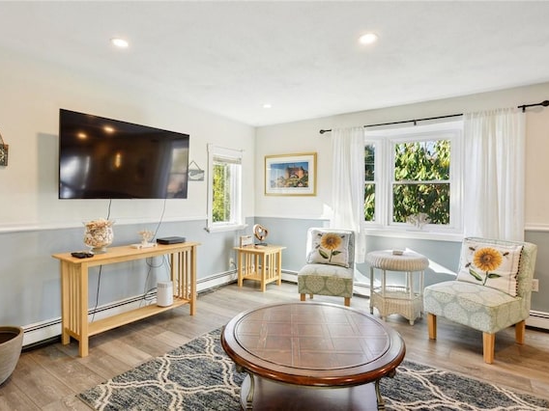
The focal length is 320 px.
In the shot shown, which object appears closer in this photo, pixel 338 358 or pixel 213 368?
pixel 338 358

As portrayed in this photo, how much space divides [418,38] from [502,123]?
1635mm

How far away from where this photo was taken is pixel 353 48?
7.77 ft

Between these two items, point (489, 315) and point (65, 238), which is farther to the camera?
point (65, 238)

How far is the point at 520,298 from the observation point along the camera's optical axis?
2.60m

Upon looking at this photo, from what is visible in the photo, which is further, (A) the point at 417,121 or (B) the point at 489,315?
(A) the point at 417,121

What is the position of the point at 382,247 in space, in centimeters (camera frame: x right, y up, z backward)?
(133, -52, -393)

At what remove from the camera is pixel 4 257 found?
8.23 ft

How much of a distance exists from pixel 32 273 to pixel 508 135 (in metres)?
4.48

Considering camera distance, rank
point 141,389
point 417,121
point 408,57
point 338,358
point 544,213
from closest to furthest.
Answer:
point 338,358
point 141,389
point 408,57
point 544,213
point 417,121

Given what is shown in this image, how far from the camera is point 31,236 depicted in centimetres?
265

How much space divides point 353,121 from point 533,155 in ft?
6.38

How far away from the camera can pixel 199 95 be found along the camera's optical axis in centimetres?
351

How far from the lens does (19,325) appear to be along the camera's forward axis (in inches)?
102

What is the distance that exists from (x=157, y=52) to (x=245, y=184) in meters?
2.61

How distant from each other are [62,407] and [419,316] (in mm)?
3133

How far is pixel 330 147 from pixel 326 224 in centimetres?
106

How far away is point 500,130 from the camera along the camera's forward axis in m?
3.15

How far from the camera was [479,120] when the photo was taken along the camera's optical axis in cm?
327

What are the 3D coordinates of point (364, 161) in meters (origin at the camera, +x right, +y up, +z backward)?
(1.17, 0.57, -4.11)

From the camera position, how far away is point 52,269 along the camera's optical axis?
278 cm

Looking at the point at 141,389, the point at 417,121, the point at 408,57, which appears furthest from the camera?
the point at 417,121

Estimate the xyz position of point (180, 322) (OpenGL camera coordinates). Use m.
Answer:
(-0.93, -1.17, -3.21)
